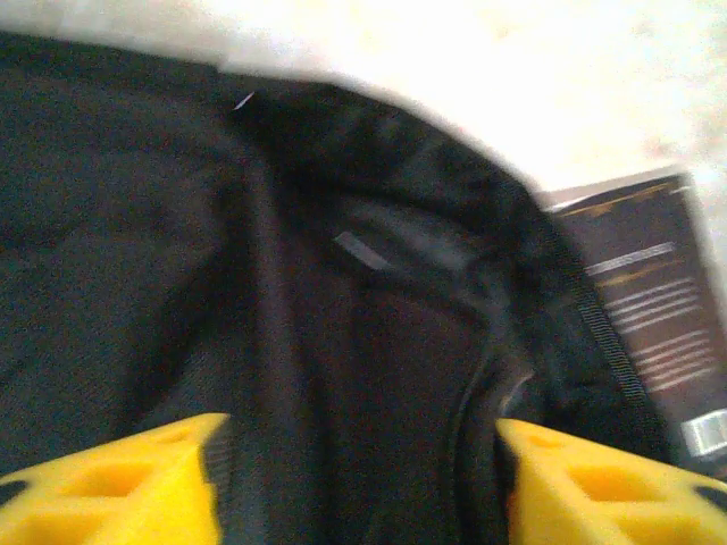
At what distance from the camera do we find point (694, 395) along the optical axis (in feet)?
0.968

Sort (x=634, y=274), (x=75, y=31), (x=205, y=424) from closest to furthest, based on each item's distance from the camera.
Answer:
1. (x=205, y=424)
2. (x=75, y=31)
3. (x=634, y=274)

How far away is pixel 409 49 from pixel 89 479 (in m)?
0.294

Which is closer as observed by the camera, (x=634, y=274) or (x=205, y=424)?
(x=205, y=424)

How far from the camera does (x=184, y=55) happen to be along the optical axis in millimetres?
268

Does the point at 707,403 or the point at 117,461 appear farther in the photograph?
the point at 707,403

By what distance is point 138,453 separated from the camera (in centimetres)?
7.4

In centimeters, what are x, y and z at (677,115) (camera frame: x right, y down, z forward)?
(22.9, -11.5, 31.4)

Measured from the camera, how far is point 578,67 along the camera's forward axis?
0.306 meters

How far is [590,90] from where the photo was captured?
1.003ft

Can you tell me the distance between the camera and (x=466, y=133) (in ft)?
0.957

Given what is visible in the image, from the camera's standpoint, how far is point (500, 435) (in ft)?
0.292

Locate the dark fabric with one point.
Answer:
(341, 341)

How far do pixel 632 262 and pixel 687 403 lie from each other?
0.330 feet

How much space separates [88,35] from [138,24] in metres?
0.029

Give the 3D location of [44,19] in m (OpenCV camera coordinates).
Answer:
(-0.183, -0.151, 0.260)

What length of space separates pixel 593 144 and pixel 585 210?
0.154 ft

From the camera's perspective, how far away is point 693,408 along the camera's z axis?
11.62 inches
